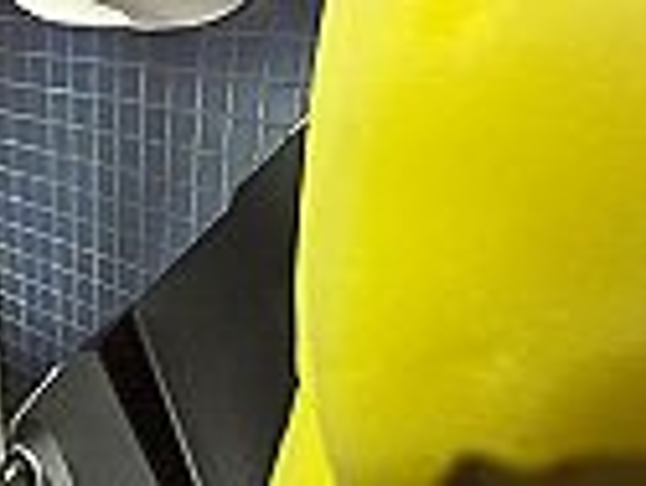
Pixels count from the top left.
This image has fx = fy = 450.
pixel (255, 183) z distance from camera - 0.285 m.
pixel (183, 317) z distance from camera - 0.381 m.
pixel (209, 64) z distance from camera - 0.592 m.
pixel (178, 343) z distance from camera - 0.389 m.
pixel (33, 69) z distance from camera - 0.755 m.
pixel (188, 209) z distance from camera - 0.660 m.
